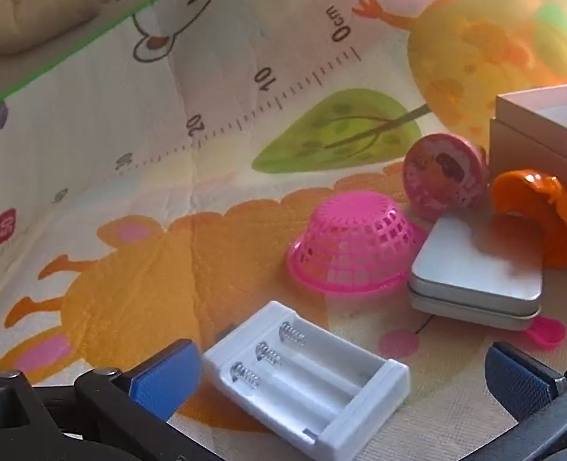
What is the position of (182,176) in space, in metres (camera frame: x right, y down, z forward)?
(-0.100, -0.052, 0.427)

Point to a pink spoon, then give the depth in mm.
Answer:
(546,332), 168 mm

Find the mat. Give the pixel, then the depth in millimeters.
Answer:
(221, 93), 511 millimeters

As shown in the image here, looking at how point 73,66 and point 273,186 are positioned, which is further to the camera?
point 73,66

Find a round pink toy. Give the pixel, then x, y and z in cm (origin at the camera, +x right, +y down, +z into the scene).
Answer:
[445, 174], at (9.6, -3.4, 25.2)

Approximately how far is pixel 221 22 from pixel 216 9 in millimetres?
26

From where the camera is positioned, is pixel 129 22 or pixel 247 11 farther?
pixel 129 22

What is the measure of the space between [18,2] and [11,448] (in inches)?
41.96

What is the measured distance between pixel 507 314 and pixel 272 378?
101 mm

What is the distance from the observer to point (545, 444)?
0.06m

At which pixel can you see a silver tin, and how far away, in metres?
(477,275), 0.176 metres

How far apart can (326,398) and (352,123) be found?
0.32 meters

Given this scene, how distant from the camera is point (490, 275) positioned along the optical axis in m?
0.18

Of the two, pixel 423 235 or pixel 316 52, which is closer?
pixel 423 235

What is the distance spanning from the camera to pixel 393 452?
0.14 metres

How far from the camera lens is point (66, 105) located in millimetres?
582

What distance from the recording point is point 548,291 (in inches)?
7.60

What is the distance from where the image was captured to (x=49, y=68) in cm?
60.8

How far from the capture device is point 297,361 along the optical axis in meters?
0.18

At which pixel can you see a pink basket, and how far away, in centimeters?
(355, 246), 22.1 centimeters

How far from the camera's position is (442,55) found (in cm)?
40.4

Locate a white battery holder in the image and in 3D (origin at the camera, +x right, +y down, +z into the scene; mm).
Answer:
(310, 395), at (10, 65, 167)

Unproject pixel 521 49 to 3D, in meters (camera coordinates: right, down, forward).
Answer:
(0.236, -0.187, 0.377)
